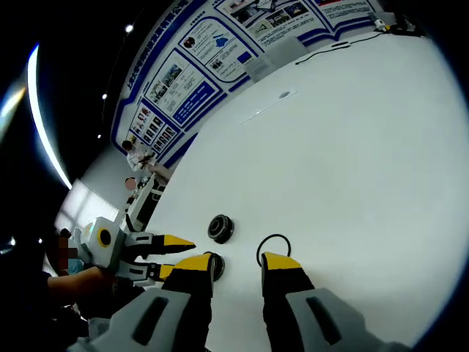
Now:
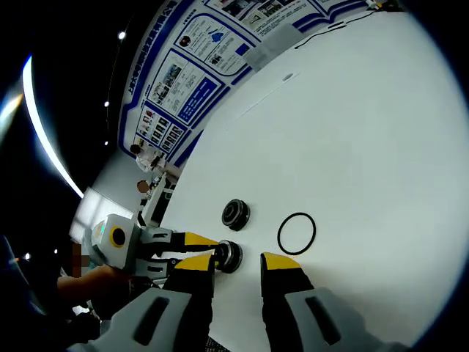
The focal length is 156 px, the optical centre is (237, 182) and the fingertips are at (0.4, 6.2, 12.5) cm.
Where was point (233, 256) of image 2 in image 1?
[216, 267]
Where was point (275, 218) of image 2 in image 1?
[257, 235]
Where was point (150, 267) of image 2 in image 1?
[132, 269]
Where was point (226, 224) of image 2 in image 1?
[212, 237]
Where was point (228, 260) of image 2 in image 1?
[212, 270]
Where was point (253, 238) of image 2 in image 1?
[236, 251]
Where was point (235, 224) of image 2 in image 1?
[220, 237]
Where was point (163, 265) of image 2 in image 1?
[143, 268]
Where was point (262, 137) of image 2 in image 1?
[253, 155]
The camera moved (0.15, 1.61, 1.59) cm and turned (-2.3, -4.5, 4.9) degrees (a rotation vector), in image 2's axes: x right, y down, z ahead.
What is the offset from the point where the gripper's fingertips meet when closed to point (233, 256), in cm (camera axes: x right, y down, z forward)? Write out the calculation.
In image 1: (216, 267)
Lens distortion: too large to triangulate
Estimated depth ≈ 17.0 cm
Right of the camera ≈ -0.5 cm
Down from the camera ≈ 8.8 cm
Offset = (right, down, depth) - fingertips = (-0.5, 8.8, 17.0) - (0.4, 6.2, 12.5) = (-0.9, 2.6, 4.5) cm
Between the fingers? no
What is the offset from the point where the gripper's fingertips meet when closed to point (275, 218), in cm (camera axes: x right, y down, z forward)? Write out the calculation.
In image 1: (257, 235)
Lens distortion: small
Without the rotation = (257, 235) rotated by (2.3, 4.5, -4.9) degrees = (273, 226)
Shift in y = 226 - 218 = 8 px, too small to triangulate
Estimated depth ≈ 17.2 cm
Right of the camera ≈ 4.3 cm
Down from the camera ≈ 4.1 cm
Offset = (right, down, depth) - fingertips = (4.3, 4.1, 17.2) - (0.4, 6.2, 12.5) = (3.9, -2.1, 4.7) cm
Between the fingers? no
